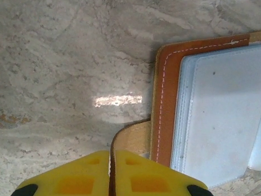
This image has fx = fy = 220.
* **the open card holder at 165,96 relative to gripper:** 0.03 meters right, 0.02 meters up, 0.03 meters forward
